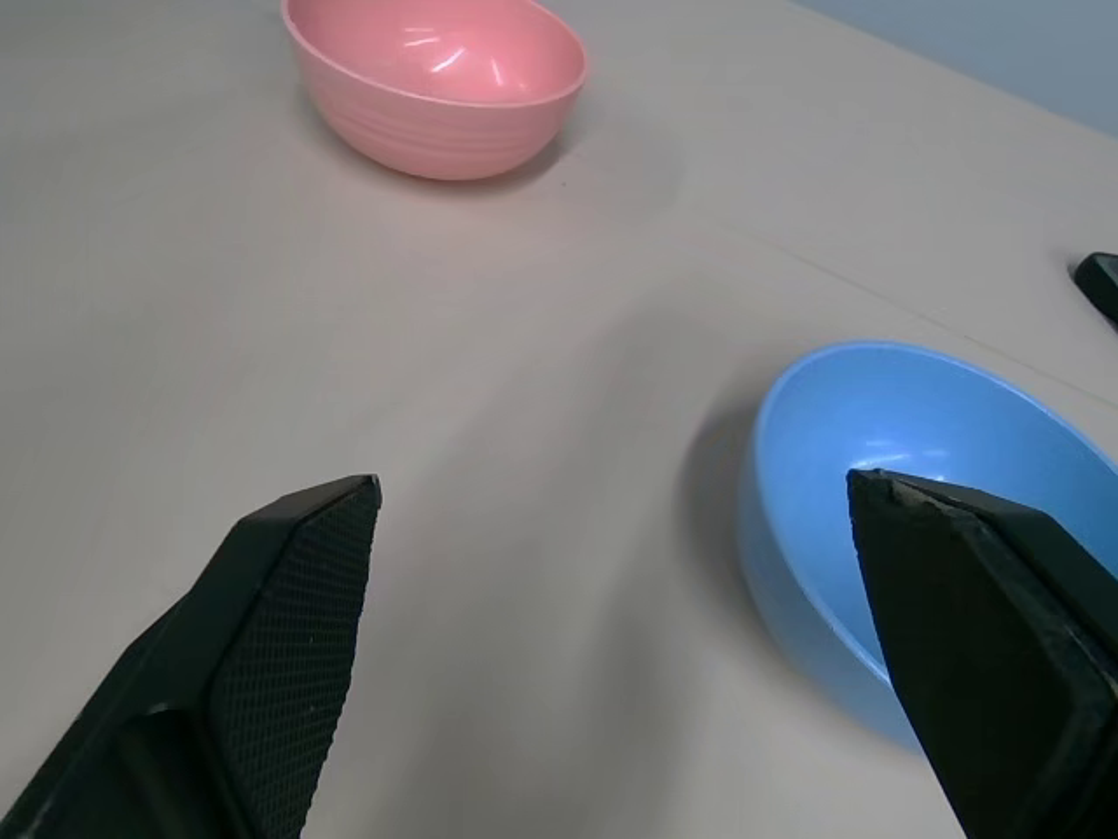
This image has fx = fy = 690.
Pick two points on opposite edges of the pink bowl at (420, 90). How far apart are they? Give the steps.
True size ≈ 11.3 cm
Endpoints: (310, 90), (579, 90)
Size in pixels = 579 - 310 = 269 px
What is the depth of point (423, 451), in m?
0.223
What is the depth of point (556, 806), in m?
0.166
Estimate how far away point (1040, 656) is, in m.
0.061
